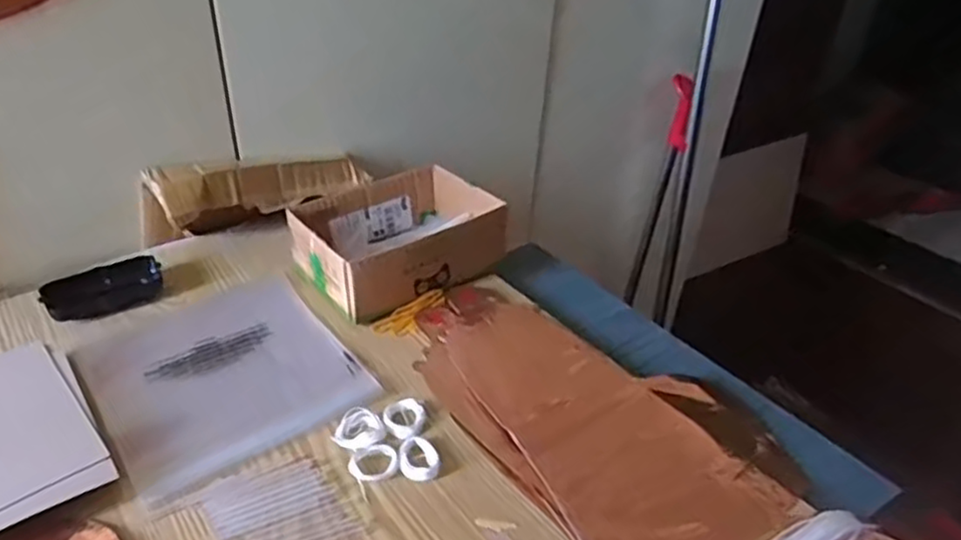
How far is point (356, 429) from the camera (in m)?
0.521
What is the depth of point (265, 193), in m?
0.732
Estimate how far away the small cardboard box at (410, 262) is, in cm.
68.0
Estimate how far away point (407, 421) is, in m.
0.527
